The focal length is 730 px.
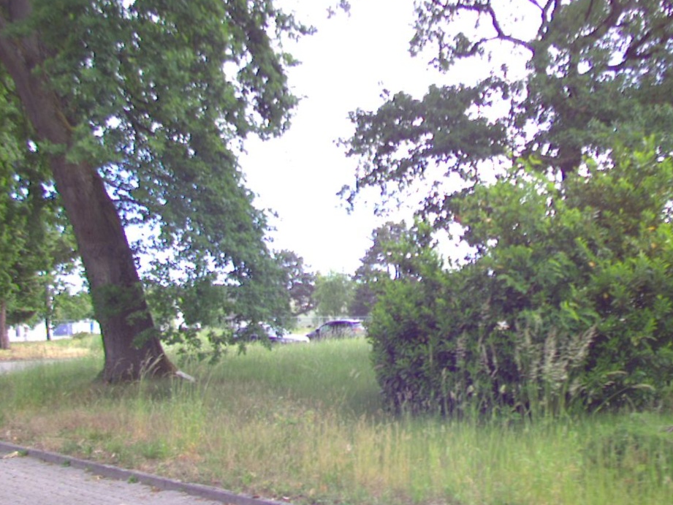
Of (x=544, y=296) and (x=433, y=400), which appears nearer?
(x=544, y=296)

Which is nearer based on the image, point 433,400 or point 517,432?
point 517,432

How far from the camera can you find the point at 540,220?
9358 mm

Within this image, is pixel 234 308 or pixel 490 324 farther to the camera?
pixel 234 308

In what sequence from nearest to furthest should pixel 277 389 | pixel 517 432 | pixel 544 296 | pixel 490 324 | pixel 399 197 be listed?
1. pixel 517 432
2. pixel 544 296
3. pixel 490 324
4. pixel 277 389
5. pixel 399 197

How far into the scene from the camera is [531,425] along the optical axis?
8.88 meters

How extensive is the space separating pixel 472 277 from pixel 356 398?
11.0 feet

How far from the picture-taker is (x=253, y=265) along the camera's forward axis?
1356 cm

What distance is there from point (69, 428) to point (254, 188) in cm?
703

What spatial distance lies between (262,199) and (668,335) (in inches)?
341

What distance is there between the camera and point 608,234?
10.1 metres

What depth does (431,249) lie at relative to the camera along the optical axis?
9.85 meters

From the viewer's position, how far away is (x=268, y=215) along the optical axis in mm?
15393

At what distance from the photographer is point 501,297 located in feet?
33.1

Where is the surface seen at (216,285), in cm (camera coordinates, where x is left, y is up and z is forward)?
(194, -53, 1194)

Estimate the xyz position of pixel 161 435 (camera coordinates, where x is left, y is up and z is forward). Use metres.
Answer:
(2.03, -2.07, 8.42)

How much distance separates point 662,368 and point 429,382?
9.90 feet

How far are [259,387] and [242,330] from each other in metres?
2.23

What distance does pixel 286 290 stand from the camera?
14.1 meters

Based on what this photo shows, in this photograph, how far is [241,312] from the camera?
12.6 meters

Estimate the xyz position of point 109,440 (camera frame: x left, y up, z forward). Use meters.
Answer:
(2.64, -2.12, 8.44)

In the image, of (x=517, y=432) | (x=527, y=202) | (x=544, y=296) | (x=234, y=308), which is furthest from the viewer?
(x=234, y=308)

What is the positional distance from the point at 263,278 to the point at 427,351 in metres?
4.78
